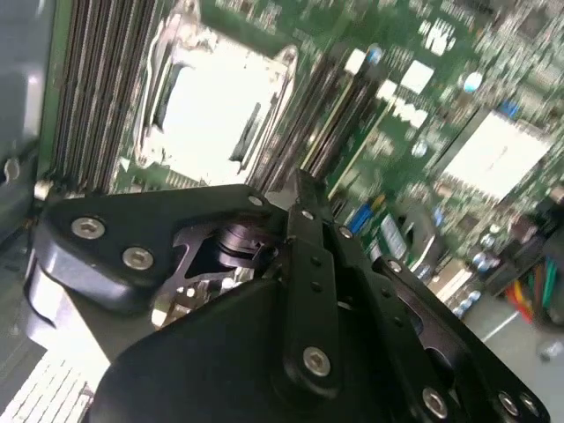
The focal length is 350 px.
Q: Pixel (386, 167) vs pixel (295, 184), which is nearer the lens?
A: pixel (295, 184)
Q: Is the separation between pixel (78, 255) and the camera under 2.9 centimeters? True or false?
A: False
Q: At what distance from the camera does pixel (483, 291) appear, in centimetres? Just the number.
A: 25.6
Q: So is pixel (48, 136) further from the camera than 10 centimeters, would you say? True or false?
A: True
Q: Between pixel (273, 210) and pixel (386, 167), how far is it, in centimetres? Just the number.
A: 11.4
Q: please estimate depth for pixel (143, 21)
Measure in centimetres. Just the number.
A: 17.7
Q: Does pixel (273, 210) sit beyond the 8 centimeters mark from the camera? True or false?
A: True
